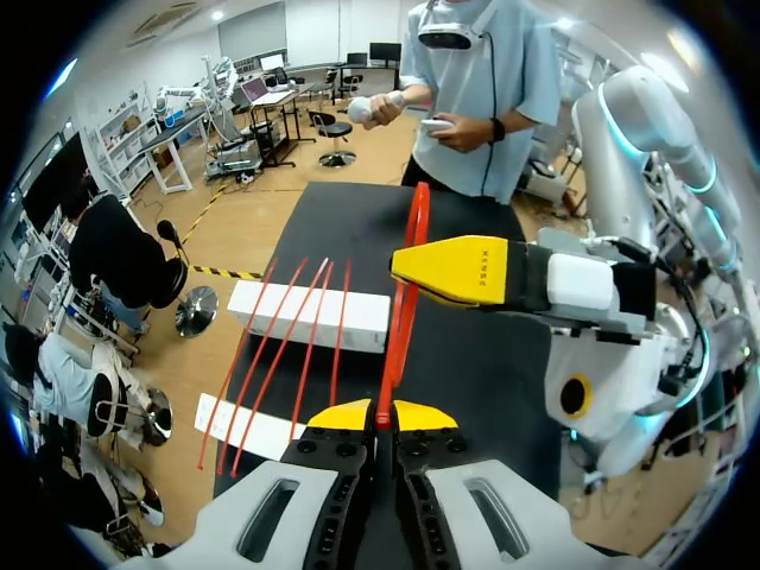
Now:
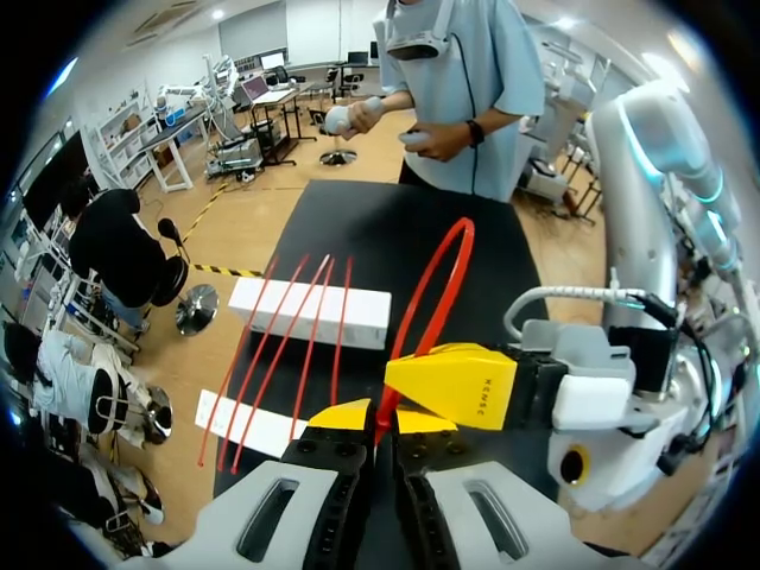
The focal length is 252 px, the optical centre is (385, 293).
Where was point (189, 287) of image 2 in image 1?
[188, 289]
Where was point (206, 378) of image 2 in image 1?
[205, 380]
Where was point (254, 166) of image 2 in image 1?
[253, 168]
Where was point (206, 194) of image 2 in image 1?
[205, 195]
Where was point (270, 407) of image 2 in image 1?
[269, 411]
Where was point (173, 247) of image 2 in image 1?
[173, 249]
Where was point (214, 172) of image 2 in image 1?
[213, 174]
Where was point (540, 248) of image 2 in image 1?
hidden
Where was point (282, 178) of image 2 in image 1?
[281, 180]
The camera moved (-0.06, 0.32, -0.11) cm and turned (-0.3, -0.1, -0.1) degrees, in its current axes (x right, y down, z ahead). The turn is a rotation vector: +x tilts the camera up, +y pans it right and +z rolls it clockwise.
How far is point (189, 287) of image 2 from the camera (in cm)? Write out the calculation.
Same point in image 1: (188, 289)
Lens distortion: too large to triangulate
Estimated depth ≈ 140.4 cm
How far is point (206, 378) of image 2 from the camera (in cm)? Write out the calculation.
Same point in image 1: (205, 380)
Lens distortion: too large to triangulate
Estimated depth ≈ 111.4 cm
